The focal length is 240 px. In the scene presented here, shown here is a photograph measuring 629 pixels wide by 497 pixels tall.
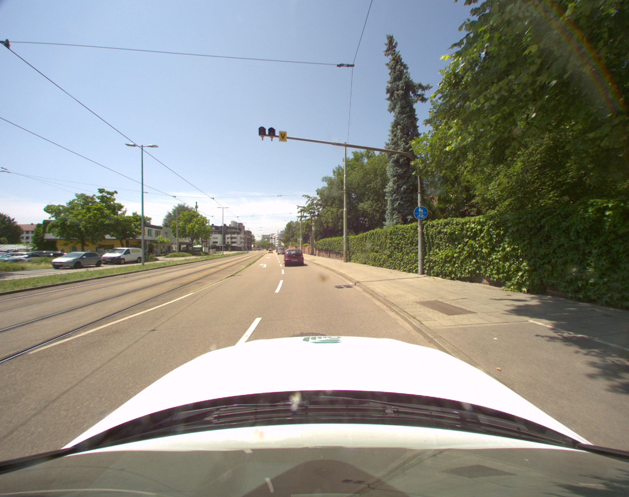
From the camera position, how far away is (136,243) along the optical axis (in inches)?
1978

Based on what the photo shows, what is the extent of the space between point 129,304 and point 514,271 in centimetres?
1126

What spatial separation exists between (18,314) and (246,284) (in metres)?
6.23

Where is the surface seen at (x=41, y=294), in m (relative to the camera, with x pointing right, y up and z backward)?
(-10.23, -1.71, -8.68)

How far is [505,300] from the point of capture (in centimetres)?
567

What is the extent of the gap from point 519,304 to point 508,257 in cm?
214

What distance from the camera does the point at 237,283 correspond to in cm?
1079

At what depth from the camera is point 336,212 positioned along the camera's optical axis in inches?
1246

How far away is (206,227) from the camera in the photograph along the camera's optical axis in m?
59.9

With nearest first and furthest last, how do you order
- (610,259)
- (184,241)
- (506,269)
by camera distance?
(610,259) < (506,269) < (184,241)

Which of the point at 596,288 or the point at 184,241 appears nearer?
the point at 596,288

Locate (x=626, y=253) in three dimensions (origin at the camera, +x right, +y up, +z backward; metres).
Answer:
(6.02, -0.12, -4.60)

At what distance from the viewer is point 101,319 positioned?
17.8 feet

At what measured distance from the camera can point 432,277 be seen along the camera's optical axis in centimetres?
978

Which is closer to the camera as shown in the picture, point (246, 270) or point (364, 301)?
point (364, 301)

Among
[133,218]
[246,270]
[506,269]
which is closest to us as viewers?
[506,269]

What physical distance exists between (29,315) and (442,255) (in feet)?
41.4

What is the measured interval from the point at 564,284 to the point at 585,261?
2.12 feet

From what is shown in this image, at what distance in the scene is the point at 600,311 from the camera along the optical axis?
4507mm

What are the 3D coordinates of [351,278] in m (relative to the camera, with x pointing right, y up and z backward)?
(1.47, -1.38, -10.51)

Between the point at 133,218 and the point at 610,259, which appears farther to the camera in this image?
the point at 133,218

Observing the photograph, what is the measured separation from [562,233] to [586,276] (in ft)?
3.39

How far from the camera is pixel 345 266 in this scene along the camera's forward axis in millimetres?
16697
